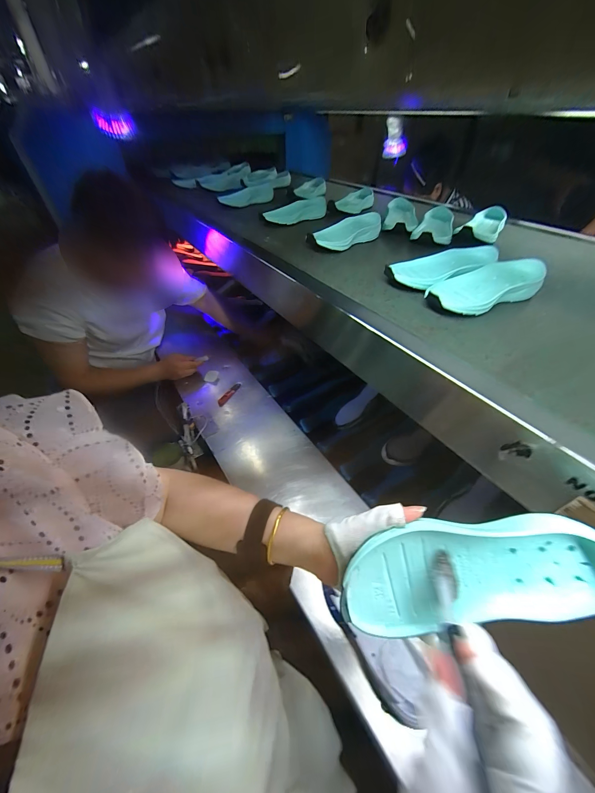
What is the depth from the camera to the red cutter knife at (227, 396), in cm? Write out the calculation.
Edge pixels: (240, 382), (218, 405)
Real size parallel to the image plane ≈ 10.0 cm
Size in pixels = √((240 - 218)² + (405 - 382)²) = 32 px
Focal length ≈ 280 px
Depth = focal length × real size / size in pixels = 280 × 10.0 / 32 = 87.5 cm
